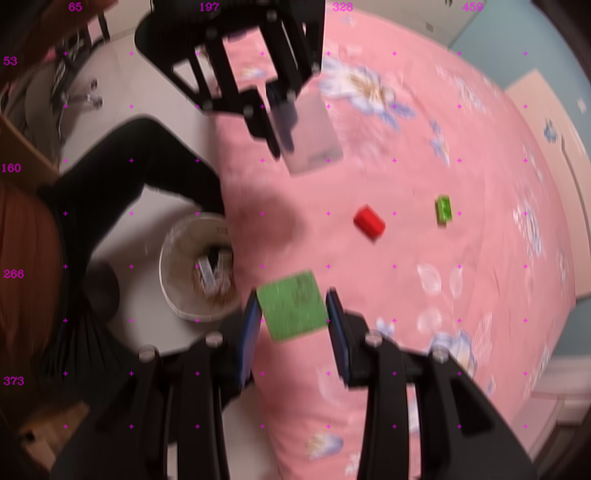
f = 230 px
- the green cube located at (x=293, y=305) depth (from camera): 10.5 cm.
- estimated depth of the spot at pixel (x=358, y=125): 33.7 cm.
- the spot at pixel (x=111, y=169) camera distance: 31.9 cm.
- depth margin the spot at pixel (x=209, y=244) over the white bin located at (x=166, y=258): 21.0 cm.
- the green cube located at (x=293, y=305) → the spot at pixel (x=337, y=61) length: 54.2 cm.
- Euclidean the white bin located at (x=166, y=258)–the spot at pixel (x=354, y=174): 45.2 cm.
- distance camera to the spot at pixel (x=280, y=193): 26.4 cm.
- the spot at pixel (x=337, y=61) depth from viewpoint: 39.5 cm.
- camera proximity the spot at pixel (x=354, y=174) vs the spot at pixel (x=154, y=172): The spot at pixel (x=354, y=174).
